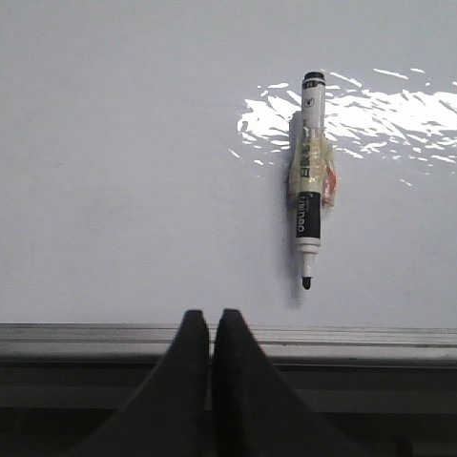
Could you tell me how far to the left or right the uncapped black-tipped marker is from the fingers? Round it. Tell me briefly.

For the uncapped black-tipped marker: 6 centimeters right.

I need the approach-axis distance from the fingertips to the uncapped black-tipped marker. Round it. Tell me briefly.

17 centimeters more.

